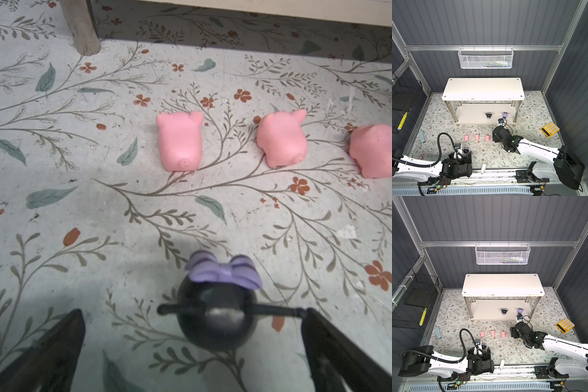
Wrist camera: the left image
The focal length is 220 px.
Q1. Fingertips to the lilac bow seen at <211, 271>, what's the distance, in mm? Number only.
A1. 25

